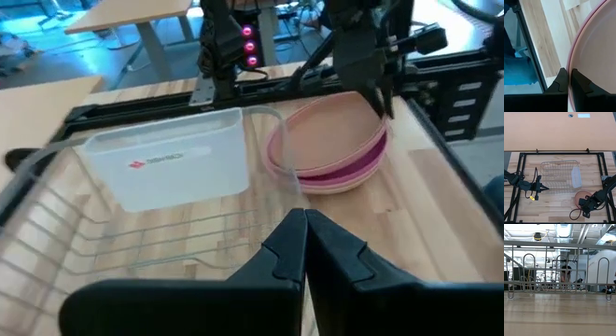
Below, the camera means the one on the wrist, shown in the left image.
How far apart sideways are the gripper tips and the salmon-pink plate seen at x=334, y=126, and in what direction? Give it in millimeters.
right by 83 mm
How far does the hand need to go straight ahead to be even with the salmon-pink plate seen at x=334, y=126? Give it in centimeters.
38.9 cm
